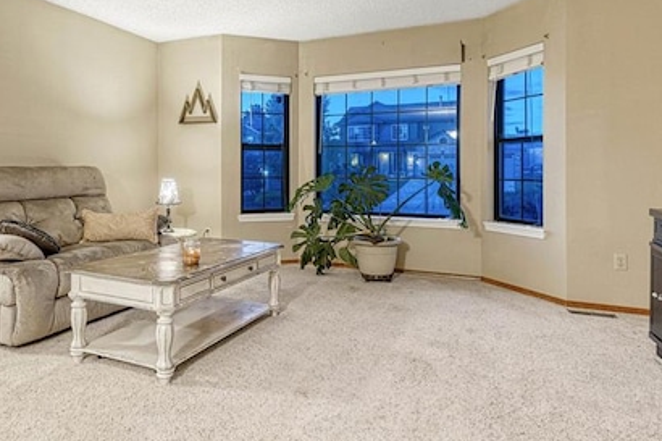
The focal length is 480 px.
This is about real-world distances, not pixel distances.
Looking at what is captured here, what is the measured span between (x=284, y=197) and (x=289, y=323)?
2301 mm

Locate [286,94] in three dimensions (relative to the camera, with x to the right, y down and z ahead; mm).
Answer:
(-509, -1416, 5293)

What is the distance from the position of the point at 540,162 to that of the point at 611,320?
1384 mm

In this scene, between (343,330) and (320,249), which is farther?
(320,249)

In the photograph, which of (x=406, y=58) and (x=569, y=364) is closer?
(x=569, y=364)

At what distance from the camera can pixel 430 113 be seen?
5056 millimetres

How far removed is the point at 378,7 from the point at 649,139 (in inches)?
91.2

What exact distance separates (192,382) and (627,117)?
3.52m

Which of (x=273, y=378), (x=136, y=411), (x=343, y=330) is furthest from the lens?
(x=343, y=330)

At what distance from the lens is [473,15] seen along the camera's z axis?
14.9 ft

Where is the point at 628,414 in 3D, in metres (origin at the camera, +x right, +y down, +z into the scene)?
(1.27, 0.83, 2.35)

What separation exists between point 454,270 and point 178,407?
3.44 metres

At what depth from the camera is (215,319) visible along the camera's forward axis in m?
3.12

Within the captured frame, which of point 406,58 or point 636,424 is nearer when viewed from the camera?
point 636,424

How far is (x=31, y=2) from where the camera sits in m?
3.58

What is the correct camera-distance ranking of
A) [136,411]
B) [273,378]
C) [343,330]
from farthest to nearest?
[343,330] > [273,378] > [136,411]

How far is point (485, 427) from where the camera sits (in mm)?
2164

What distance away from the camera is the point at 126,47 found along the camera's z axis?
4705mm

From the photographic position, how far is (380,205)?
5.29m

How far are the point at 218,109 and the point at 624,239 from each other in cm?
376

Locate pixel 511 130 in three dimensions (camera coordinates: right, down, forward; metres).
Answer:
(1.65, -0.86, 4.66)

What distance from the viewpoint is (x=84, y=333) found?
273 centimetres

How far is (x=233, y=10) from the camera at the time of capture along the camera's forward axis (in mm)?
4139
